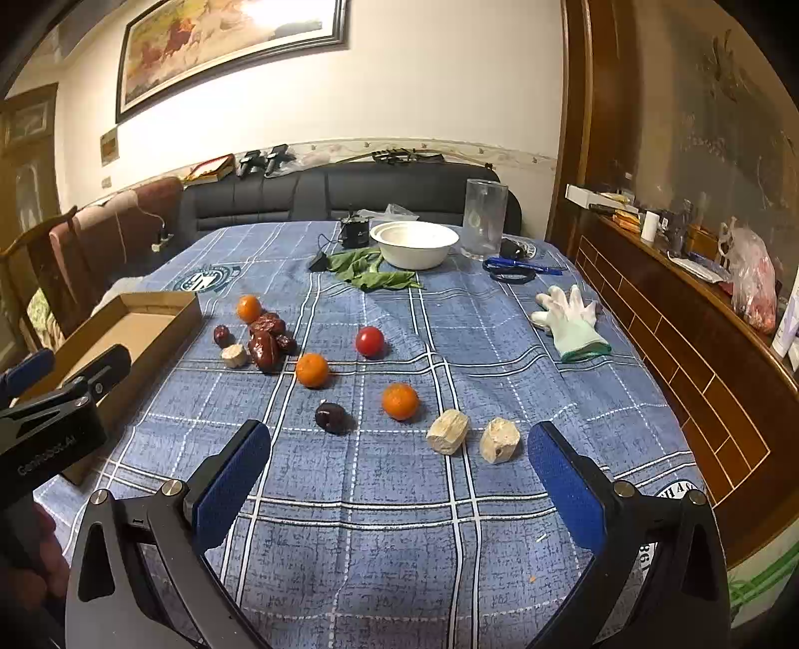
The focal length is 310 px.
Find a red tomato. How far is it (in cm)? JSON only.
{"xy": [370, 341], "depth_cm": 30.6}
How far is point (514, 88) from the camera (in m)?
1.09
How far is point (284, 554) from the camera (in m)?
0.15
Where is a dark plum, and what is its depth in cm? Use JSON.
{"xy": [331, 417], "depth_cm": 23.0}
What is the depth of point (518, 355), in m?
0.31
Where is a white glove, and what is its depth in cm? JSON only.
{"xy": [572, 320], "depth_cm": 33.5}
